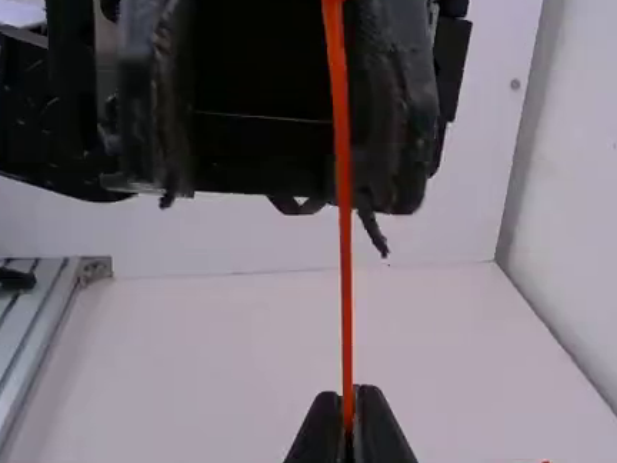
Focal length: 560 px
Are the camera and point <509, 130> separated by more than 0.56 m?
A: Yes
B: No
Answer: A: Yes
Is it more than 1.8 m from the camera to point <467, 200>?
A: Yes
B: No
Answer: B: No
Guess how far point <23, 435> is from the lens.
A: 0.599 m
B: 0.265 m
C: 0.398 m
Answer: A: 0.599 m
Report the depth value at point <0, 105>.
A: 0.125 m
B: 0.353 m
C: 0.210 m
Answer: C: 0.210 m
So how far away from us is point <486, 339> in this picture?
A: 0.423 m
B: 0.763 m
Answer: B: 0.763 m
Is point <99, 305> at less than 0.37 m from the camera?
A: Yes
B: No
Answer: B: No
